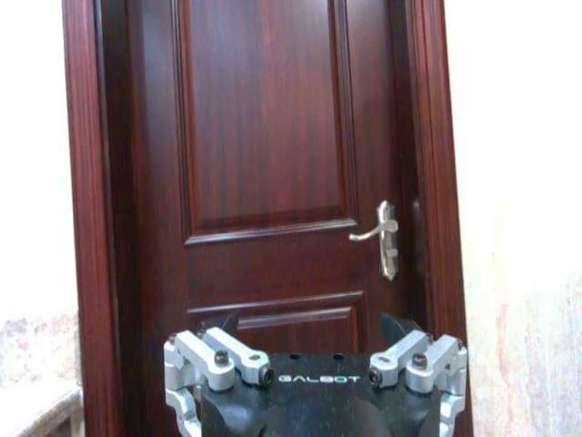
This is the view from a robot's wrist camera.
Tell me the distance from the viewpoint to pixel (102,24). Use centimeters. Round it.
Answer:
67 centimeters from the camera.
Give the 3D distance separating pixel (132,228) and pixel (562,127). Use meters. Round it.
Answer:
They're about 0.99 meters apart.
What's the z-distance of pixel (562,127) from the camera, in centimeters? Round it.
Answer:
Close to 64 centimeters.
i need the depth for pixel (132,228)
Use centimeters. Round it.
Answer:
Its depth is about 72 centimeters.
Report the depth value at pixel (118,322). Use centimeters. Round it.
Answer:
Depth: 65 centimeters.
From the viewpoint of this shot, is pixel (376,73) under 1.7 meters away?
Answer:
Yes.
